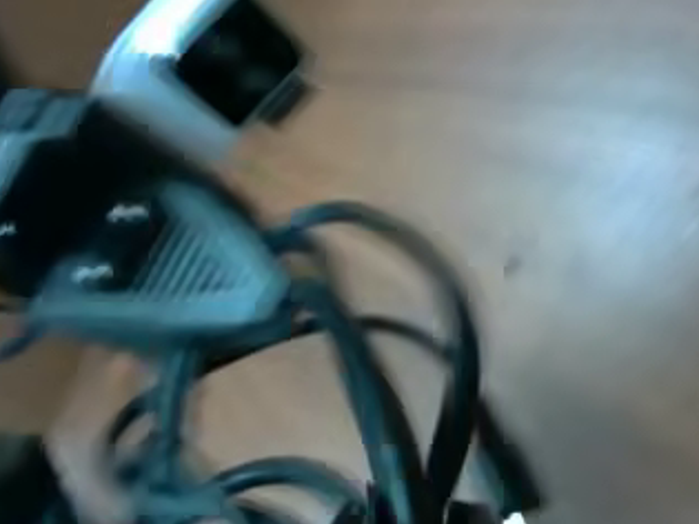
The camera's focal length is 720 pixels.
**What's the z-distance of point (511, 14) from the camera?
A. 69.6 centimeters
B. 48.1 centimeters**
B

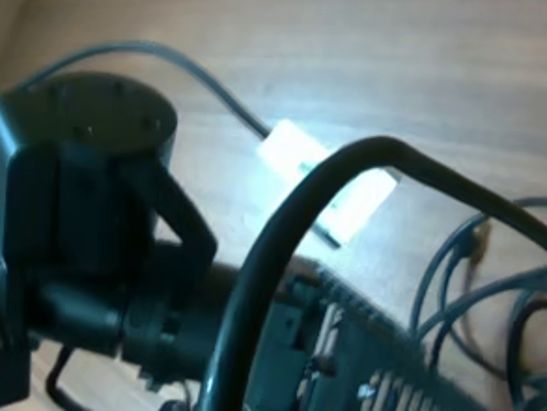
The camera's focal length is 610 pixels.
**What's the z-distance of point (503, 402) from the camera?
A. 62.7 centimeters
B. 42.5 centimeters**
B

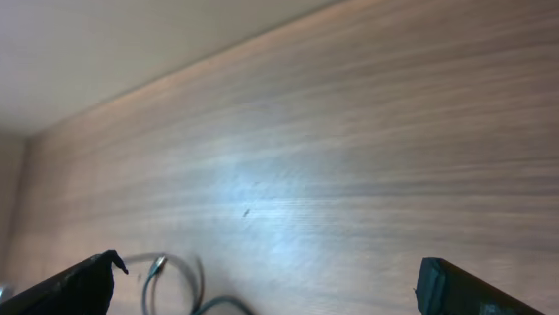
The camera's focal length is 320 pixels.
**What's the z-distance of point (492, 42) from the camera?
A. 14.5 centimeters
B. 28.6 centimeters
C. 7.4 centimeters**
B

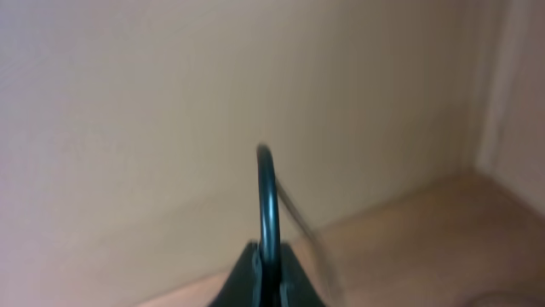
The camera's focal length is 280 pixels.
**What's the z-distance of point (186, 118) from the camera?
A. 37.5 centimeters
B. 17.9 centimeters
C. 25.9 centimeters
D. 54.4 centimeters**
A

